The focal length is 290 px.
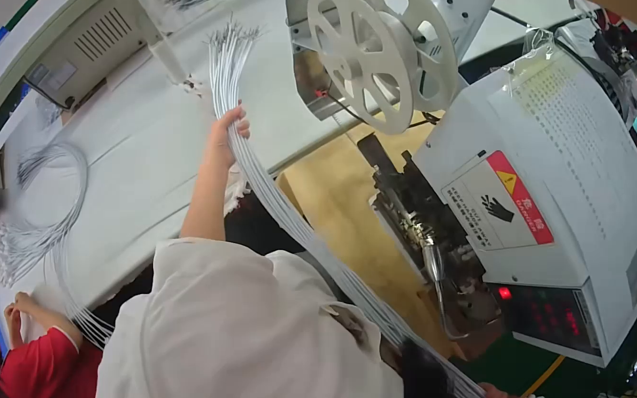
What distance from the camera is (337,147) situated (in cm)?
68.3

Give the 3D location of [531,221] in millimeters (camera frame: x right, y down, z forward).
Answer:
(184, 18, 204)

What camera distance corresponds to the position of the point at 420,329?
60.2 cm

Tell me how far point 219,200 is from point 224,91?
22.1cm

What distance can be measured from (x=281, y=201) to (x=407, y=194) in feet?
0.73

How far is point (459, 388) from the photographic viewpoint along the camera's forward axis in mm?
360

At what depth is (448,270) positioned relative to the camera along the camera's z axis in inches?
19.55

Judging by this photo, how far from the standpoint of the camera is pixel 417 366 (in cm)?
32.9

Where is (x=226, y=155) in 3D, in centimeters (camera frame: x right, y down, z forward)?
(-15.8, -7.6, 48.5)

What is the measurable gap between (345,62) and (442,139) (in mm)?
123

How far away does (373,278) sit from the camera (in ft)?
2.04

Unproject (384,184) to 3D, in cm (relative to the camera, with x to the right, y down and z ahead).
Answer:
(12.6, -2.9, 54.7)

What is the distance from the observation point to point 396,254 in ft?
2.04

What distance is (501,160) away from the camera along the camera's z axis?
207 mm

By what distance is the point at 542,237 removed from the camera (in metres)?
0.20
